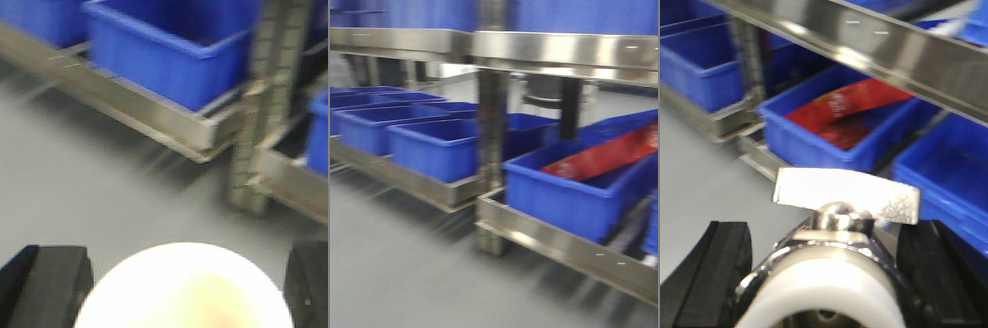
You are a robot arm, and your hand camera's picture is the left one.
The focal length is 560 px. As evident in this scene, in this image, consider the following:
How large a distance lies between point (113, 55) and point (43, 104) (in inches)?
24.20

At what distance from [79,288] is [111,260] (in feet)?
4.271

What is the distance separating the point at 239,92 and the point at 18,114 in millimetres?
776

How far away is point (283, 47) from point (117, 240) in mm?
635

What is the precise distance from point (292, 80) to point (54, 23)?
56.8 centimetres

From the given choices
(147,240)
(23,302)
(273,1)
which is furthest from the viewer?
(147,240)

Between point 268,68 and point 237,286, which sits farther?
point 268,68

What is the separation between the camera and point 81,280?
0.373 ft

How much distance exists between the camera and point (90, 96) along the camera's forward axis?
134.8 cm

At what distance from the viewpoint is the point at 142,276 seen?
0.116 meters

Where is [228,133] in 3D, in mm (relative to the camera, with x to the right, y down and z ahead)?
(146, -71, 1283)

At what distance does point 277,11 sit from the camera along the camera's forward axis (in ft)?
3.662

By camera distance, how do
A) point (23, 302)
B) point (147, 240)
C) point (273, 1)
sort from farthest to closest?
point (147, 240)
point (273, 1)
point (23, 302)

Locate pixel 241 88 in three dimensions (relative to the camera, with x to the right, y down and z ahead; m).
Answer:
(0.186, -0.181, 1.337)

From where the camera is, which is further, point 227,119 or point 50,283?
point 227,119

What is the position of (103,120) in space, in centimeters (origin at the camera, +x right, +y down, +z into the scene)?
(-19.1, -13.7, 177.5)

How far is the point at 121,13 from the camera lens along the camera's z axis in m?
1.329

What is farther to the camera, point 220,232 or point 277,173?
point 220,232

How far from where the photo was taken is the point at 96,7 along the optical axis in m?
1.234

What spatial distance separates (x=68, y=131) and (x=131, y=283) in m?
1.651

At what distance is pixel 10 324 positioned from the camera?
0.100 m

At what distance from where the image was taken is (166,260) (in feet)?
0.381

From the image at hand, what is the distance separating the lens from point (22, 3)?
53.06 inches
